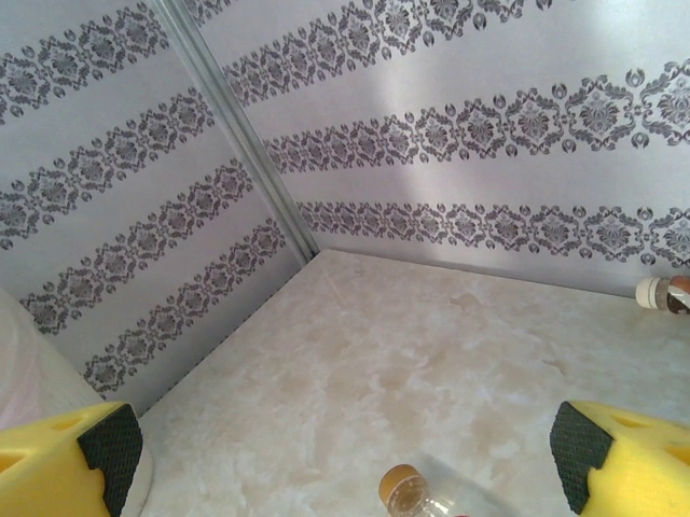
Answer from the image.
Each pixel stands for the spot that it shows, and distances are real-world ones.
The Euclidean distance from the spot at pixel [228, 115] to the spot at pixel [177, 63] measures 11cm.
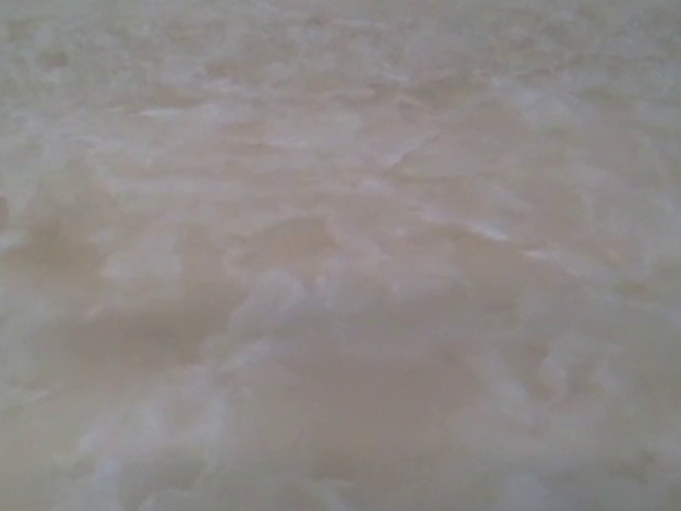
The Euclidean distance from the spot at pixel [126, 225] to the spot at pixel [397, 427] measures 13cm.
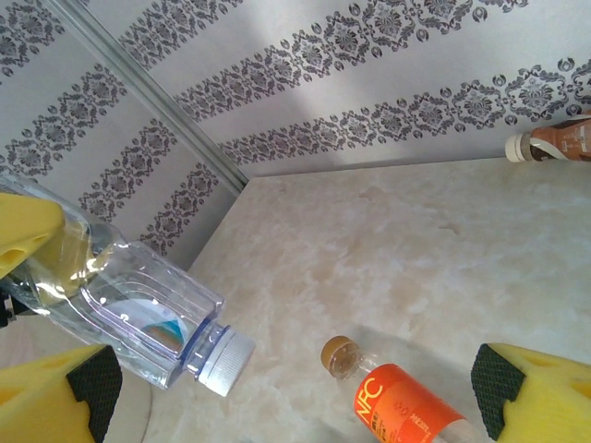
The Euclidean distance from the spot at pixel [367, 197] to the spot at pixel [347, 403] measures 30cm.
